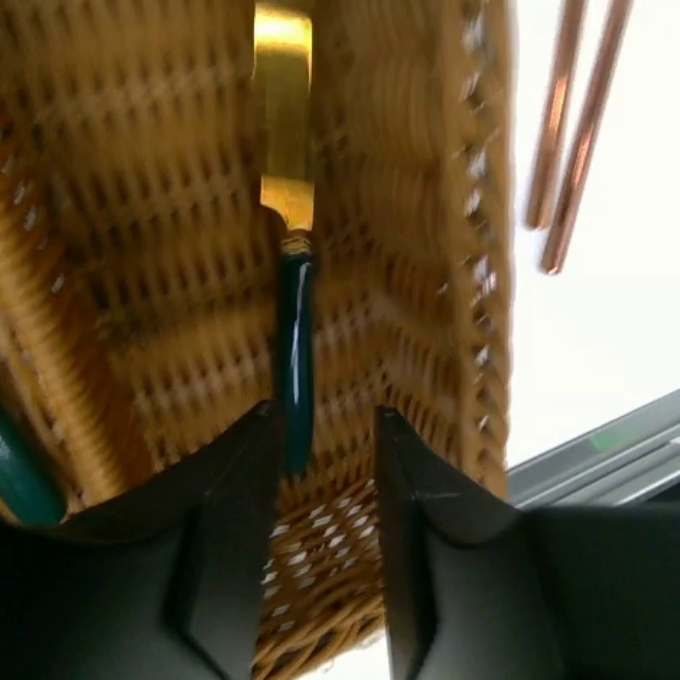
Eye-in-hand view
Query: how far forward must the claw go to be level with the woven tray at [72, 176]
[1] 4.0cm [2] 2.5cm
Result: 1
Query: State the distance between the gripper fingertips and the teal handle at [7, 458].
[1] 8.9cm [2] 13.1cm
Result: 1
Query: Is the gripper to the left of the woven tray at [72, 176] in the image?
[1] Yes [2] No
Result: 2
